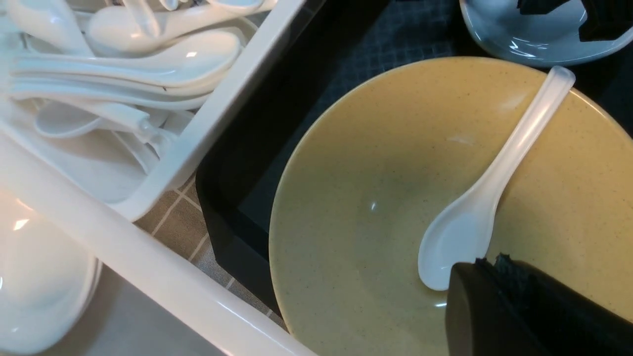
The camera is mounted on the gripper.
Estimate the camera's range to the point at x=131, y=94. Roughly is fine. 31 cm
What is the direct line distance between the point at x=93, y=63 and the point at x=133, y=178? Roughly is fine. 8 cm
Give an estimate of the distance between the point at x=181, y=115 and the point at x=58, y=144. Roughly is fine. 8 cm
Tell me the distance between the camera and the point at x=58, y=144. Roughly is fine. 30 cm
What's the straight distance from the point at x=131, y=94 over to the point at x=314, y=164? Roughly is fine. 14 cm
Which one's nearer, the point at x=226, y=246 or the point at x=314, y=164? The point at x=314, y=164
